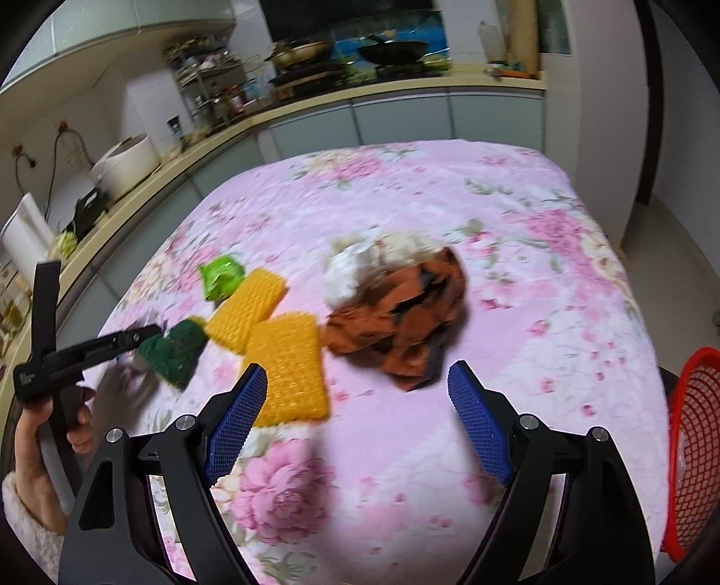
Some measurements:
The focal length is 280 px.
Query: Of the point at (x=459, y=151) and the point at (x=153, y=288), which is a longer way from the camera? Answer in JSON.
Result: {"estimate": "point at (x=459, y=151)"}
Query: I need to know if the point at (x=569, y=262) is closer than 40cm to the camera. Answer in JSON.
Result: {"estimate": true}
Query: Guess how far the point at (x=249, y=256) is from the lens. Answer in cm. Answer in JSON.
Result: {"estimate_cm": 30.3}
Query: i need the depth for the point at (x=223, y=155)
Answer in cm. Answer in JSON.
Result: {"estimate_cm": 84.2}
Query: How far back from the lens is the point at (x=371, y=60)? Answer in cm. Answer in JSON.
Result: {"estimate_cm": 87.1}
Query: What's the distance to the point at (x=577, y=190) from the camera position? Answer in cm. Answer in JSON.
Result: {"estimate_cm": 65.9}
